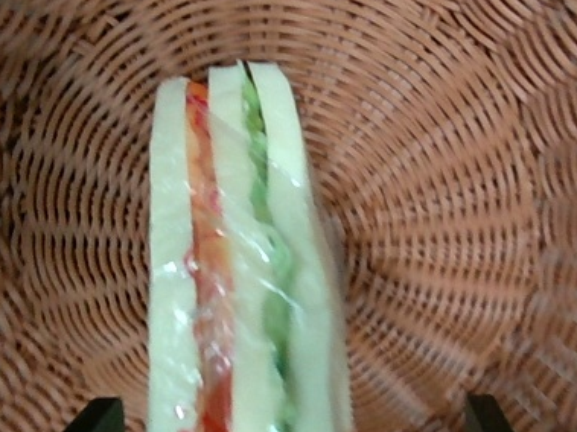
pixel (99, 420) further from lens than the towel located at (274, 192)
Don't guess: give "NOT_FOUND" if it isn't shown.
NOT_FOUND

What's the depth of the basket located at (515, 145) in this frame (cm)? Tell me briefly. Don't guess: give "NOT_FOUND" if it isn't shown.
Roughly 22.2 cm.

